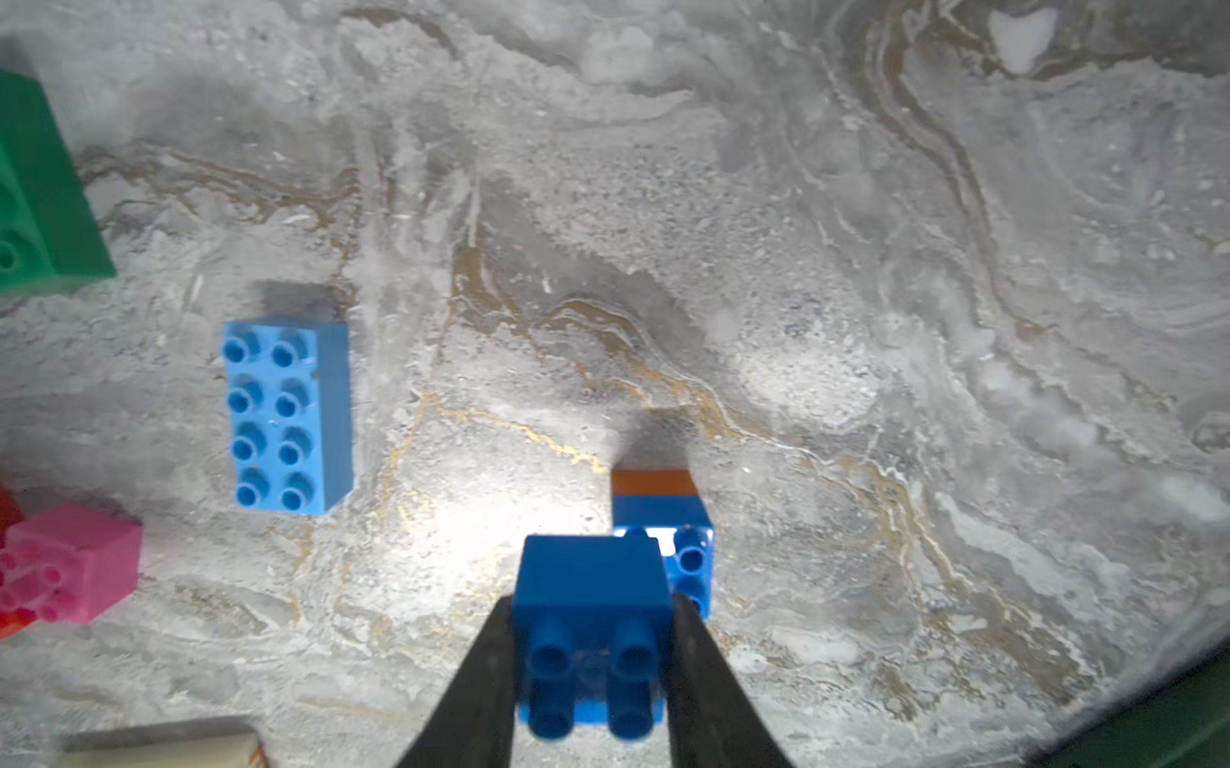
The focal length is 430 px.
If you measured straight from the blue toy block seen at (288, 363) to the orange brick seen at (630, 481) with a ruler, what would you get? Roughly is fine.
12 centimeters

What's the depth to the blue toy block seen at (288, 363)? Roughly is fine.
14 centimeters

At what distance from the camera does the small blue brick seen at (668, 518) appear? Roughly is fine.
14 centimeters

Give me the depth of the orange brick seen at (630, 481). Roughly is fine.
16 centimeters

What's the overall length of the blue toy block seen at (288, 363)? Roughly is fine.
6 centimeters

